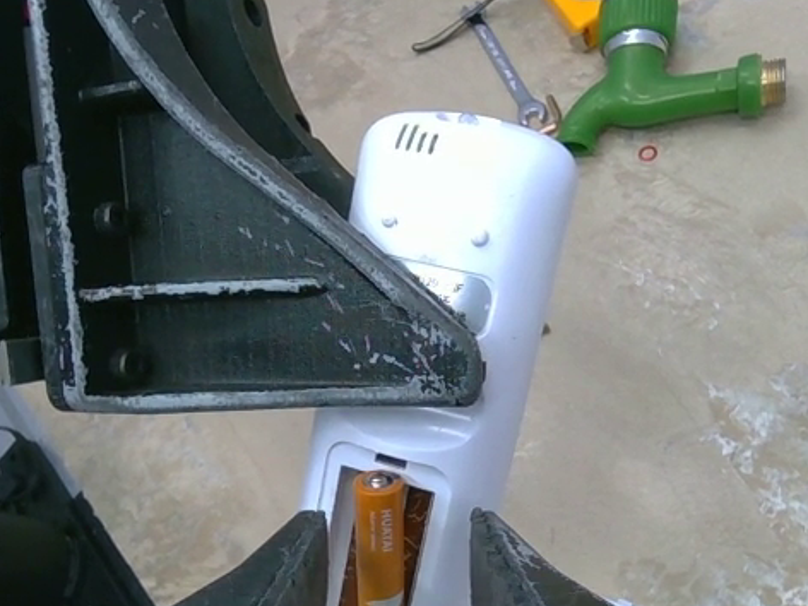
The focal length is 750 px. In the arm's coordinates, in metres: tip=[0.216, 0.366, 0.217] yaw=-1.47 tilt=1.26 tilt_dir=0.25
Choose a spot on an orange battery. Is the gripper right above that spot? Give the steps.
Orange battery: at (377, 483)
Spot straight below the gripper: (410, 537)
Gap right in the picture ≈ -0.004 m
Gap up in the picture ≈ 0.010 m
Picture right, in the arm's axes = (cos(yaw), sin(yaw)) = (cos(-1.47), sin(-1.47)) = (0.101, -0.995)
Picture up, in the arm's axes = (-sin(yaw), cos(yaw)) = (0.995, 0.101)
Move = gap right * picture right + gap up * picture up = -0.004 * (0.101, -0.995) + 0.010 * (0.995, 0.101) = (0.010, 0.005) m
New position = tip + move = (0.216, 0.366) + (0.010, 0.005) = (0.226, 0.371) m
Length of the move = sqrt(0.010^2 + 0.005^2) = 0.011 m
Lined up (within 0.02 m)? 0.011 < 0.02, so yes
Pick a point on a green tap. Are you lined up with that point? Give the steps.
Green tap: at (644, 96)
Spot straight below the gripper: (410, 537)
Gap right in the picture ≈ 0.055 m
Gap up in the picture ≈ 0.241 m
Picture right, in the arm's axes = (cos(yaw), sin(yaw)) = (cos(-1.47), sin(-1.47)) = (0.101, -0.995)
Picture up, in the arm's axes = (-sin(yaw), cos(yaw)) = (0.995, 0.101)
Move = gap right * picture right + gap up * picture up = 0.055 * (0.101, -0.995) + 0.241 * (0.995, 0.101) = (0.245, -0.030) m
New position = tip + move = (0.216, 0.366) + (0.245, -0.030) = (0.461, 0.336) m
Length of the move = sqrt(0.245^2 + (-0.030)^2) = 0.247 m
Lined up (within 0.02 m)? 0.247 >= 0.02, so no
